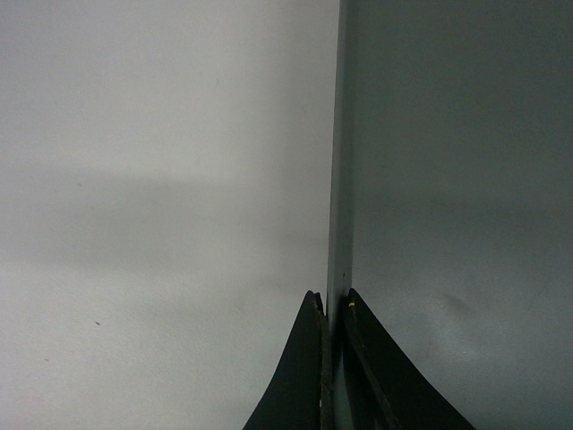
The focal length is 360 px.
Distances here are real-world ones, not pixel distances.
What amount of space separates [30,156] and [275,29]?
12.2 cm

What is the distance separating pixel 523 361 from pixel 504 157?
0.209ft

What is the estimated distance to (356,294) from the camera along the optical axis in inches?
3.64

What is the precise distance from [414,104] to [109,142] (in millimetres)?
125

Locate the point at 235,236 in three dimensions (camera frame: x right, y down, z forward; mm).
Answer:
(-25, 6, 155)

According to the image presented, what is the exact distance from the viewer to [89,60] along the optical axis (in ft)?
0.529

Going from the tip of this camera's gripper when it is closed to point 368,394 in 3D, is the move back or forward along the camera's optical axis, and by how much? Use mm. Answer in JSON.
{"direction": "back", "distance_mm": 27}

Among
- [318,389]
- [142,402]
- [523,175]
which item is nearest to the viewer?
[318,389]

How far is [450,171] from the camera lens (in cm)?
11.4

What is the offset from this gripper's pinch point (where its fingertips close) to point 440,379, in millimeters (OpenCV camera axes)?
(33, 23, 3)

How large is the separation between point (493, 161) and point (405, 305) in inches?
2.15

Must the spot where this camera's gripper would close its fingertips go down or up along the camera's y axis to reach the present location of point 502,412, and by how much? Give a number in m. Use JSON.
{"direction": "down", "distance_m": 0.033}

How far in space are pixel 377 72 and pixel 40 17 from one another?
0.507 feet

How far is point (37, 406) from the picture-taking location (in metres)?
0.144

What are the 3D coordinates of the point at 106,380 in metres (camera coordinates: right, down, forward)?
(-0.077, 0.065, 0.147)

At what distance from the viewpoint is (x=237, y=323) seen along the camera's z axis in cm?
15.1

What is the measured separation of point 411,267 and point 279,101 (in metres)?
0.094

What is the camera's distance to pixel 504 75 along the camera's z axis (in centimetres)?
12.1

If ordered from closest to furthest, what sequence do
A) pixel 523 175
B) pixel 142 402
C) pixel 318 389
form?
pixel 318 389
pixel 523 175
pixel 142 402

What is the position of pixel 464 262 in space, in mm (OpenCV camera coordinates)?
(52, 13, 111)

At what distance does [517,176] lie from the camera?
0.380 feet

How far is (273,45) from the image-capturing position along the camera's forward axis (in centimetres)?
16.8

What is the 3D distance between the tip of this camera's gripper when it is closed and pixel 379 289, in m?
0.018

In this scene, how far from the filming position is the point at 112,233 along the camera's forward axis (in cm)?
15.2

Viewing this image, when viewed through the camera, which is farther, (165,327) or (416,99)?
(165,327)

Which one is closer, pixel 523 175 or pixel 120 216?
pixel 523 175

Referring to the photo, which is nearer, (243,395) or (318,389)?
(318,389)
